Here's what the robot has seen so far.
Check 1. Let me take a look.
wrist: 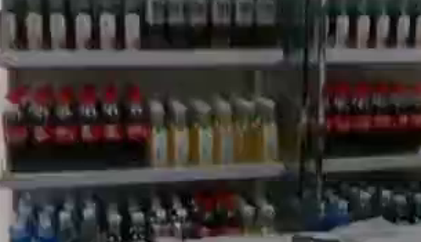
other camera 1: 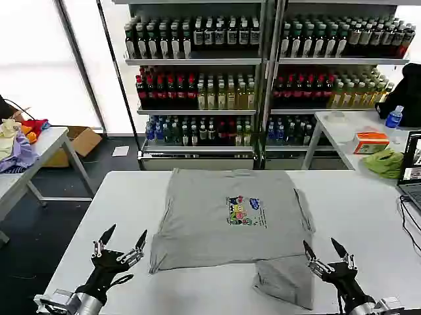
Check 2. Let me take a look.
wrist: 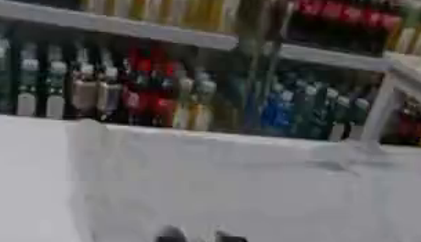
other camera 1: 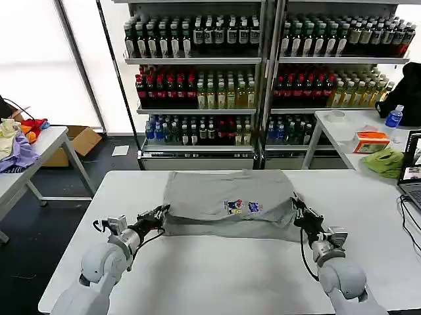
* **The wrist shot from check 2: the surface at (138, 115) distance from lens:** 1.29 meters
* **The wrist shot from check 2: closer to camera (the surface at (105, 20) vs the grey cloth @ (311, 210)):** the grey cloth @ (311, 210)
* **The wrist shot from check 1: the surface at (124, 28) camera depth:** 1.37 meters
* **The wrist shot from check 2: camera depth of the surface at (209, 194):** 0.40 meters
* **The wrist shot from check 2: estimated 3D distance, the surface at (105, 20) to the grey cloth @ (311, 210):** 0.85 meters
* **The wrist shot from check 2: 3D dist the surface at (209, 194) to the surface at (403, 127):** 1.40 meters
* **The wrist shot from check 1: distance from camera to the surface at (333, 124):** 1.54 meters
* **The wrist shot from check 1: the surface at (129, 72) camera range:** 1.67 meters
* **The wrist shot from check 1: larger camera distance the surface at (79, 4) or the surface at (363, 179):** the surface at (363, 179)
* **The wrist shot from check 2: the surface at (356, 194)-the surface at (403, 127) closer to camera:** the surface at (356, 194)
